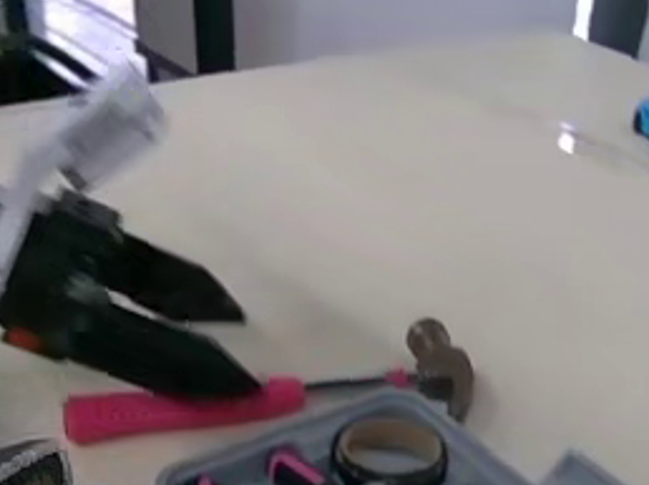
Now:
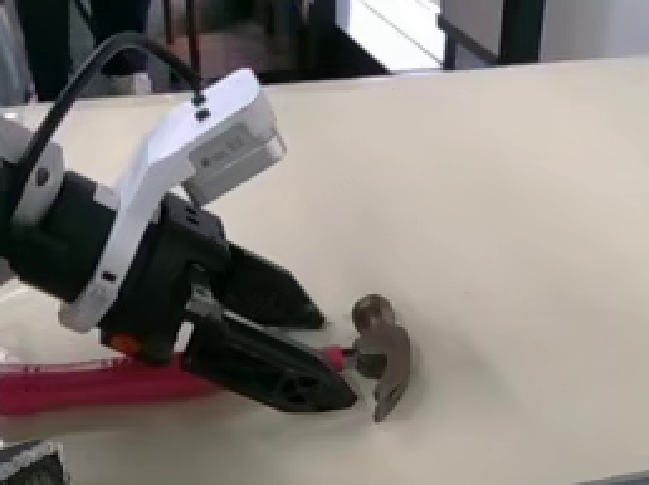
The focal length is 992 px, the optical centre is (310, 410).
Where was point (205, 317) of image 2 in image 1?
moved
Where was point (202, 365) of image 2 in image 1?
moved
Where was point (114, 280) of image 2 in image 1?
moved
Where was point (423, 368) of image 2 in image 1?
hidden
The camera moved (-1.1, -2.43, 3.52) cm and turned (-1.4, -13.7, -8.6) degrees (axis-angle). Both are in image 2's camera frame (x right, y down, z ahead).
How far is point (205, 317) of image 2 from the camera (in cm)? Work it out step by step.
In image 1: it moved, so can't triangulate
Depth ≈ 38.5 cm
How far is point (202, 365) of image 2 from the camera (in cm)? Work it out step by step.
In image 1: it moved, so can't triangulate
Depth ≈ 39.0 cm
